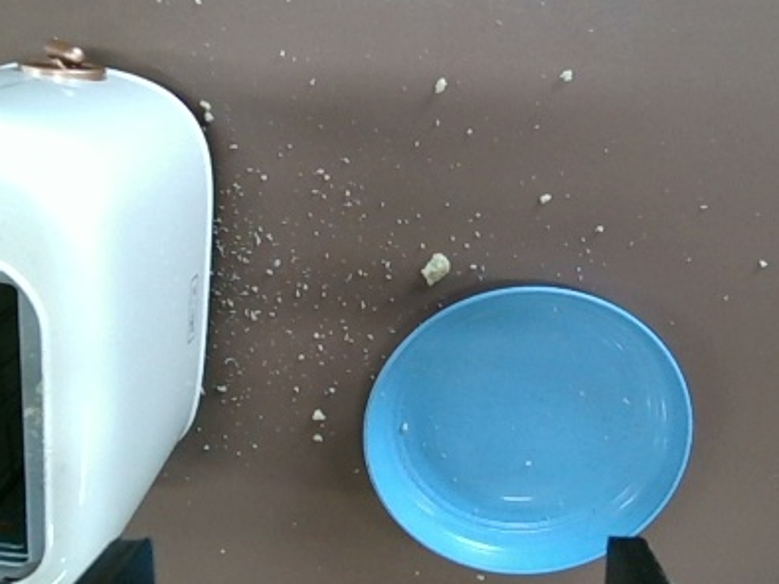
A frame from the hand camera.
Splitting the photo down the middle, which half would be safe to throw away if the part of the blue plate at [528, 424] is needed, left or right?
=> Left.
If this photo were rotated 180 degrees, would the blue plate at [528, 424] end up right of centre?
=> No.
